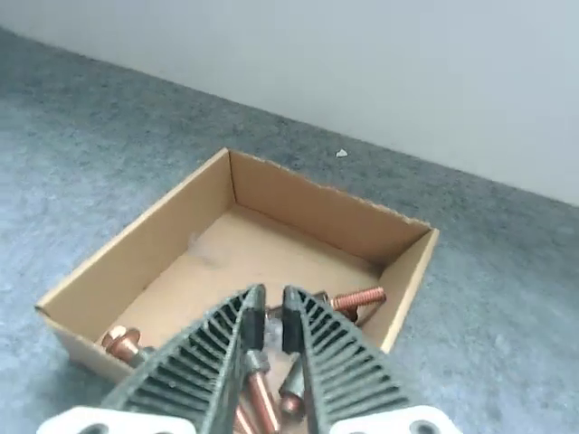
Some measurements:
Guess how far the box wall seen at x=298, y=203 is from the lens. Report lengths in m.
approx. 0.279 metres
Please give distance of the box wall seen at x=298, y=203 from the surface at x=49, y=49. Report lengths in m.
approx. 0.414 metres
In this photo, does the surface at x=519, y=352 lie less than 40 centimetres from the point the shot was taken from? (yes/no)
yes
